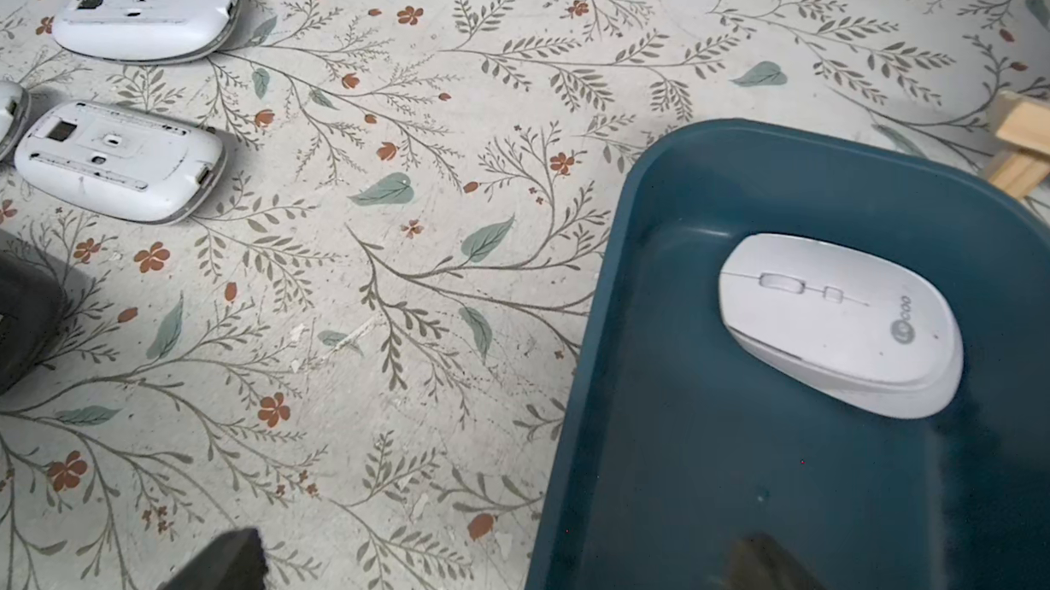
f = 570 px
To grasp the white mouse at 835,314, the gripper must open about 5.8cm.
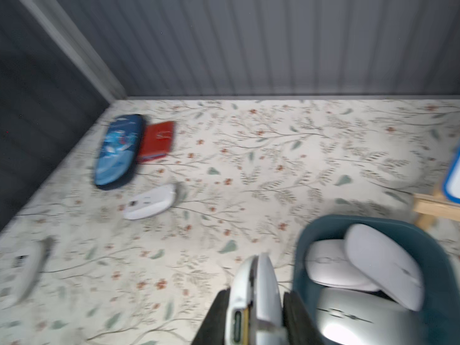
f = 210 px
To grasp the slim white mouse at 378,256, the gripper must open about 5.5cm.
